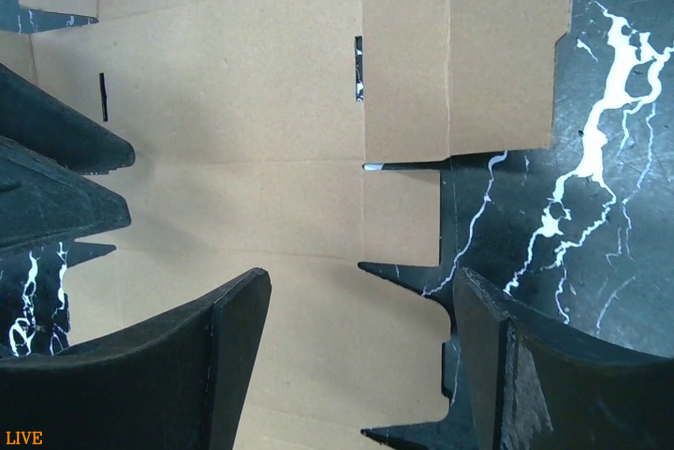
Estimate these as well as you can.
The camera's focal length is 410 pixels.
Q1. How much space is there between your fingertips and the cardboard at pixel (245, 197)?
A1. 10.8cm

